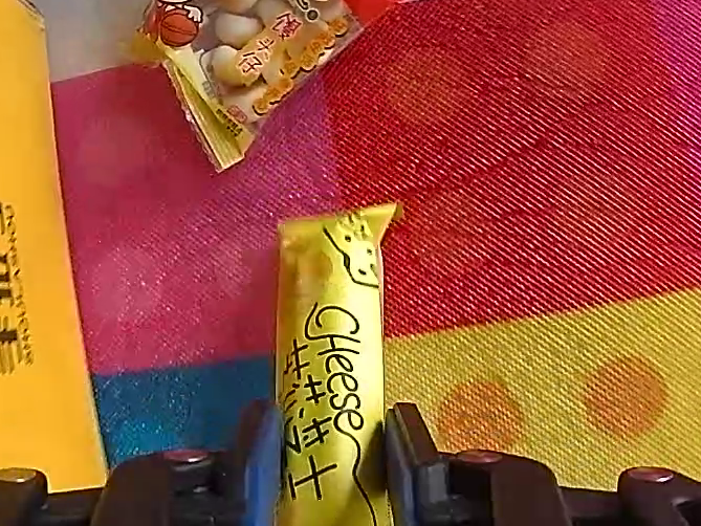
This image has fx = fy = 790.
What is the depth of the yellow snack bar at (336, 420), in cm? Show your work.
True size ~ 1.7 cm
Edge pixels: (283, 420), (381, 421)
Size in the image = sqrt((381 - 283)**2 + (421 - 420)**2) = 98 px
Depth = focal length * true size / size in the image = 790 * 1.7 / 98 = 13.7 cm
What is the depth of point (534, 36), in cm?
21.7
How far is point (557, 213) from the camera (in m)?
0.212
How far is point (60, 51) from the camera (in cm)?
24.6
